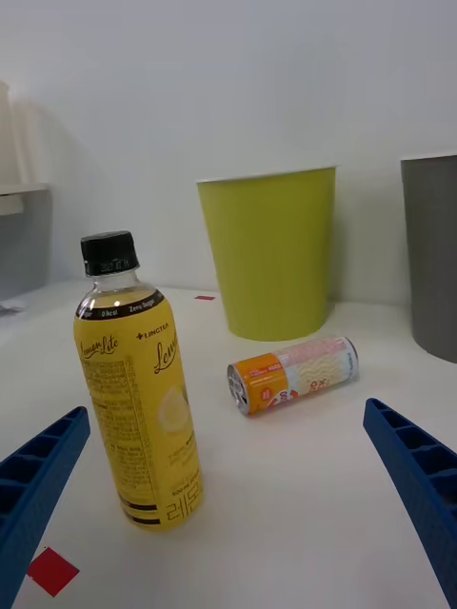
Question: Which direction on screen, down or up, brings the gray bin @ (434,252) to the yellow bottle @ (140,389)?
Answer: down

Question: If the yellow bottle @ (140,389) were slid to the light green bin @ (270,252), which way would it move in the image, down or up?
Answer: up

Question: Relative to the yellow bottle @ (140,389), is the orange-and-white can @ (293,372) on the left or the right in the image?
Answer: right

